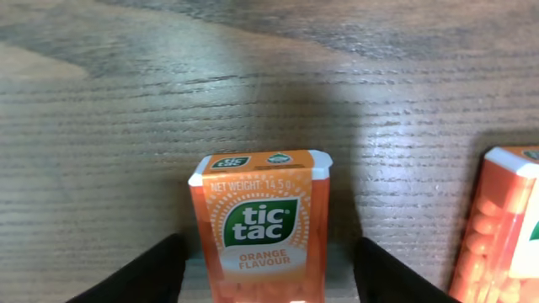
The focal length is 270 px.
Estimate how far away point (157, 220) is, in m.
0.094
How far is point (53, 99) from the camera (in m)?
0.081
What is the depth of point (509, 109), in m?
0.080
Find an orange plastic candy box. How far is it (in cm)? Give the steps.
Position in the image: (261, 190)
Endpoints: (198, 226), (326, 226)
Size in the image = 326 - 198 = 128 px
Actual size ≈ 3.6 cm
Distance = focal length × actual size / size in the image = 270 × 3.6 / 128 = 7.6 cm
